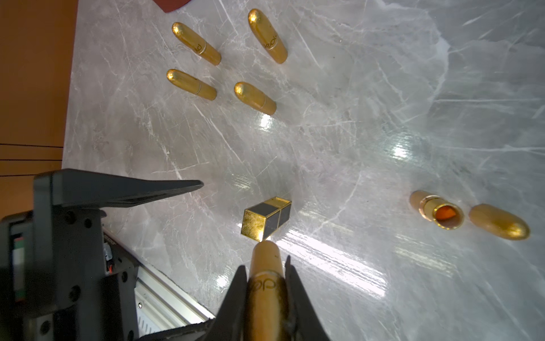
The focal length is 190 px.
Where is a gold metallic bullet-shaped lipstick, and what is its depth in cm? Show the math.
Pixel: (266, 295)
Edge pixels: (248, 290), (286, 290)
Apparent size = 286 − 248 = 38 px
Physical size ≈ 1.6 cm
Depth = focal length × physical size ÷ apparent size = 190 × 1.6 ÷ 38 = 8.0 cm
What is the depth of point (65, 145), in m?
0.499
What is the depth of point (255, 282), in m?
0.082
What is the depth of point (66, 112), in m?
0.515
